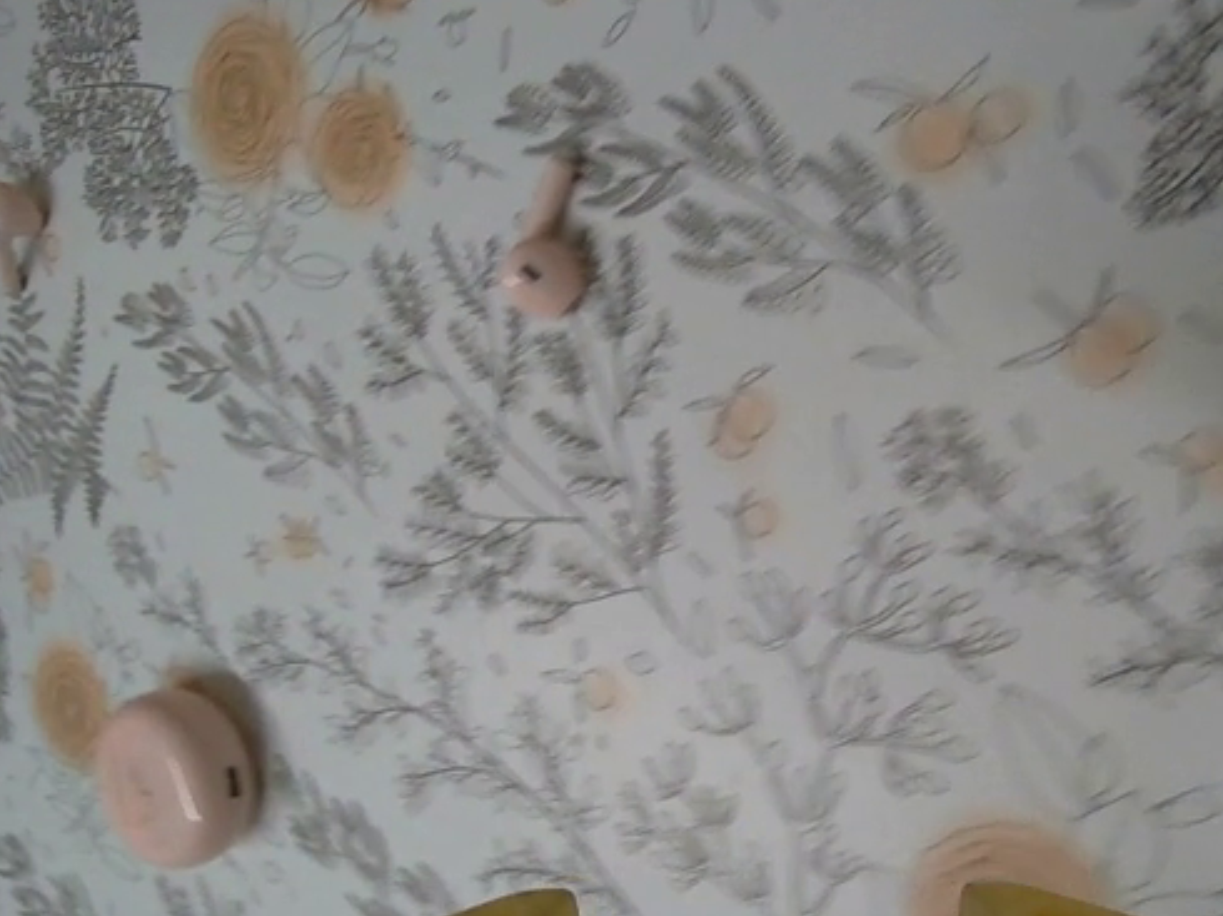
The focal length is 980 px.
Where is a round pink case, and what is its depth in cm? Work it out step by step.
Position in the image: (178, 784)
Edges: (144, 698), (205, 859)
Apparent span = √((205 − 144)² + (859 − 698)²) = 172 px
Real span ≈ 4.6 cm
Depth = focal length × real span ÷ apparent span = 980 × 4.6 ÷ 172 = 26.2 cm
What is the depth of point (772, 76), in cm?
18.1
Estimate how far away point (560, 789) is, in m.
0.222
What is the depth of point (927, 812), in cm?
18.4
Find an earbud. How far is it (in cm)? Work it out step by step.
Position in the image: (542, 268)
Edges: (544, 178), (544, 318)
Apparent span = 318 − 178 = 140 px
Real span ≈ 3.0 cm
Depth = focal length × real span ÷ apparent span = 980 × 3.0 ÷ 140 = 21.0 cm
